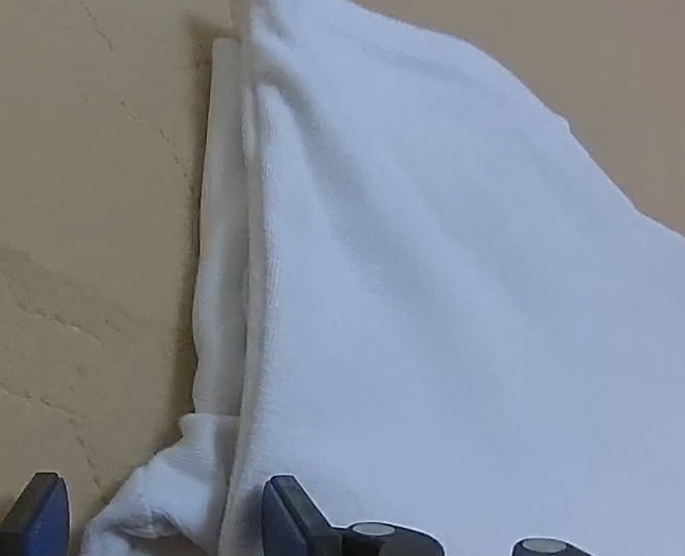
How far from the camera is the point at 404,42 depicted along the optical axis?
0.268 meters

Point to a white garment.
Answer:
[489, 272]

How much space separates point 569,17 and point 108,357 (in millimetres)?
386

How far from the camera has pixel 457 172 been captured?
0.259 m

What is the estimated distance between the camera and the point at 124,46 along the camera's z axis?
0.228 meters

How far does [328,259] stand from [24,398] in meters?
0.084

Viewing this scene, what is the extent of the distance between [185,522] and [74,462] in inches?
1.24

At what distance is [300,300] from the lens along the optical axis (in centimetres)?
19.4

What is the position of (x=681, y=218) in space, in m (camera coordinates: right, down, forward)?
(0.207, -0.036, 0.447)

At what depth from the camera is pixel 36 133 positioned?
0.197m

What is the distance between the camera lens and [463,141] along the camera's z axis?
0.882 ft

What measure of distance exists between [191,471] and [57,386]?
0.038 m

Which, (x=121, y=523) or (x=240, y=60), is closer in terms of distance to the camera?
(x=121, y=523)

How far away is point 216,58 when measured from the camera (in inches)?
9.60

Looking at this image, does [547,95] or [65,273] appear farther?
[547,95]

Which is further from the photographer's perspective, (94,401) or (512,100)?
(512,100)

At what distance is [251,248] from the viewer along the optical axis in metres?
0.195

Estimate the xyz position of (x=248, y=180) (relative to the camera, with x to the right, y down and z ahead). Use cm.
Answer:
(-2.4, -2.6, 20.6)
